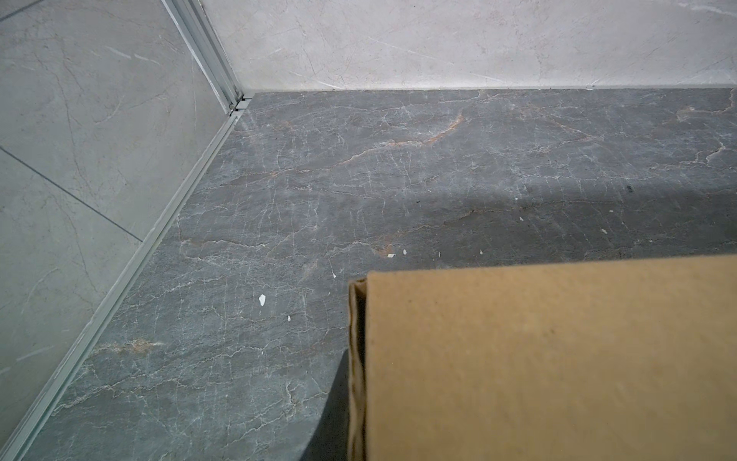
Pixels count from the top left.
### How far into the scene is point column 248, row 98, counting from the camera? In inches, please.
19

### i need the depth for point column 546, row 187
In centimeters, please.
28

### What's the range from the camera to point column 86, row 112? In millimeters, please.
291

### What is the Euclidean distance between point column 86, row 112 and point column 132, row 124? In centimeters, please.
5

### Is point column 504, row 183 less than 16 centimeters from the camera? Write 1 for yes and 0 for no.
0

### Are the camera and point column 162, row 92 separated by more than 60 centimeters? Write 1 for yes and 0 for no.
0

